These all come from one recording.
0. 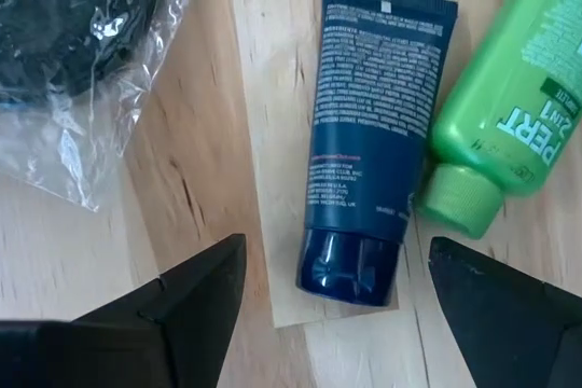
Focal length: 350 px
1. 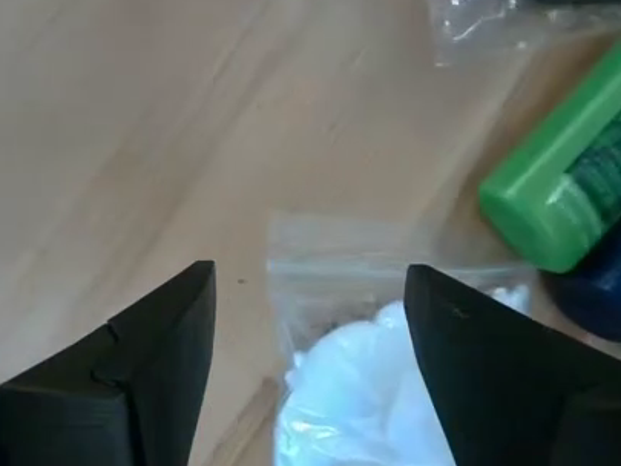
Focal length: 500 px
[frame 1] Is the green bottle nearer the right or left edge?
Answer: right
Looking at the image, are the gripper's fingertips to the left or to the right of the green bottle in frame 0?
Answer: left
